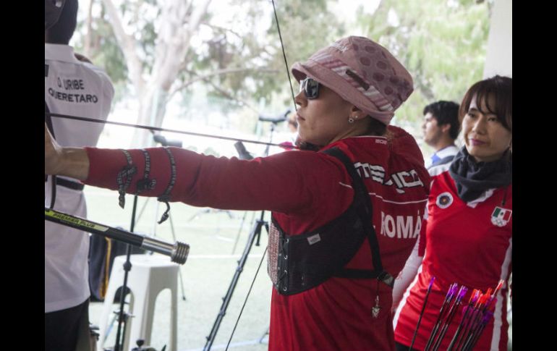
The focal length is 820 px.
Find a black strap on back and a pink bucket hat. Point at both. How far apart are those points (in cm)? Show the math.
Black strap on back: pixel (366, 223), depth ≈ 184.7 cm
Pink bucket hat: pixel (359, 75), depth ≈ 191.5 cm
Difference across the image ≈ 34.2 cm
Depth difference = 191.5 − 184.7 = 6.8 cm
Straight-line distance = √(difference across the image² + depth difference²) = √(34.2² + 6.8²) = 34.9 cm
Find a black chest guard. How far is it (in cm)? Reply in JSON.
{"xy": [325, 244], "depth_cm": 183.0}
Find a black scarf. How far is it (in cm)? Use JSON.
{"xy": [479, 174], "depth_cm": 272.4}
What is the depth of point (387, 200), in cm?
192.0
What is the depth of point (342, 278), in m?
1.876
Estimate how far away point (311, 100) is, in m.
1.975
